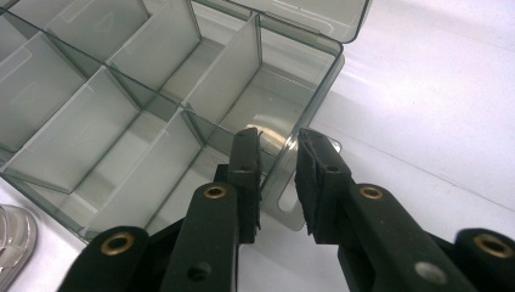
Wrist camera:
> From this vantage point, how far off is the divider at 63,151? Round it.
about 13 cm
> What's the biggest dimension of the divider at 63,151? Round it.
about 6 cm
> How far is the divider at 63,151 to the case at 84,100? Round it.
about 3 cm
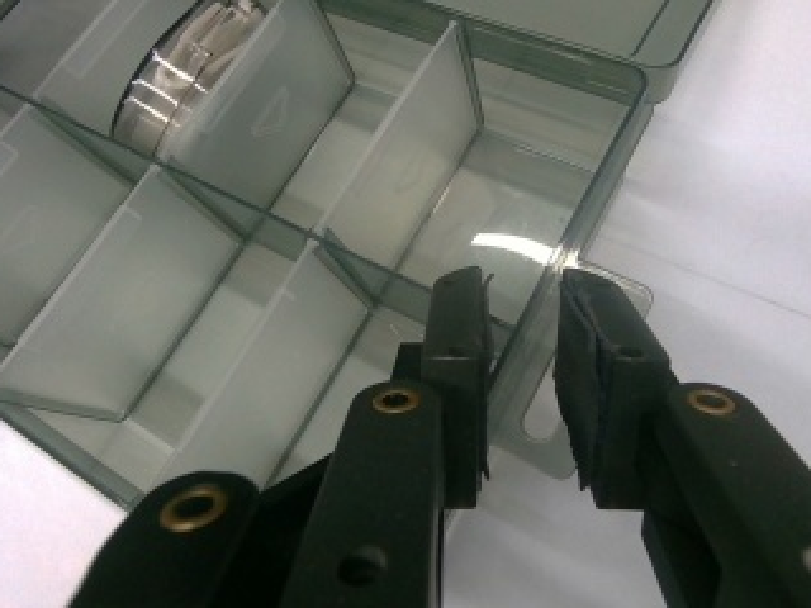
> From this vantage point, how far off is the divider at 89,353? Round it.
about 13 cm
